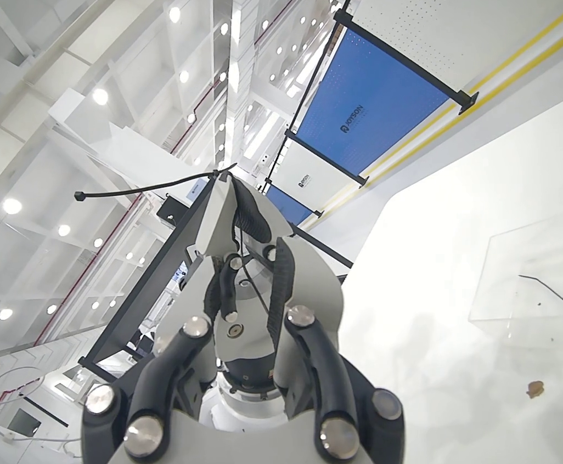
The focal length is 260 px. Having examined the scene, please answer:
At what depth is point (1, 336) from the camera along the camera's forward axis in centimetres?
311.5

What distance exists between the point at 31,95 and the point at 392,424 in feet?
10.814

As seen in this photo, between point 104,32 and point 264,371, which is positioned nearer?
point 264,371

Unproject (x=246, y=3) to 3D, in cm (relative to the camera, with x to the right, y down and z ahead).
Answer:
(-49.1, -328.1, 371.9)

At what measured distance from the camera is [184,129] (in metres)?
4.368

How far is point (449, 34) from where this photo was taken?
1.341m

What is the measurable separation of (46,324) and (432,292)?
5558 millimetres

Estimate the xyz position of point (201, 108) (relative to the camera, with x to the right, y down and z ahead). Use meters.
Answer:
(-1.382, -2.097, 4.471)

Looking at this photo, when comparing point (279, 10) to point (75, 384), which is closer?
point (75, 384)

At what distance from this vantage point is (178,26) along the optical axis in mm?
3290

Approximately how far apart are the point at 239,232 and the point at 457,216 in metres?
0.369

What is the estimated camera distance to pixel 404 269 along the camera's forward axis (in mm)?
446

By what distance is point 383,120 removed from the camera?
2.166 m

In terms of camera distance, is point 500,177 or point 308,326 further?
point 500,177

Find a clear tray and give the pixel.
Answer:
(540, 279)

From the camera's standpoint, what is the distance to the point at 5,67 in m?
1.884

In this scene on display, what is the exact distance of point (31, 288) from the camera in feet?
10.734

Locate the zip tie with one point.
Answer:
[139, 191]

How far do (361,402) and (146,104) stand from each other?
14.030 ft
